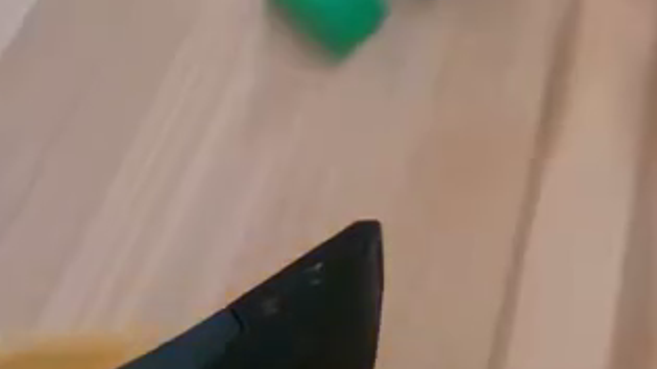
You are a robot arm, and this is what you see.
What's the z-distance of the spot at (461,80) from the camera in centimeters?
26.6 cm from the camera.
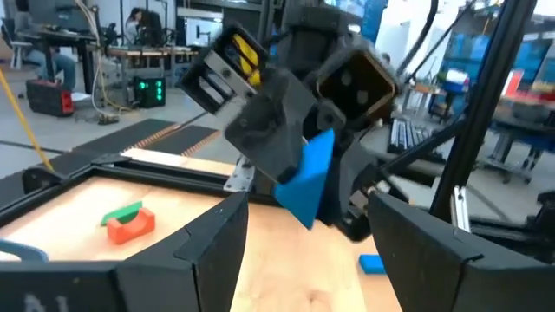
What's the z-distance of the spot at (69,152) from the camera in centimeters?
252.6 cm from the camera.
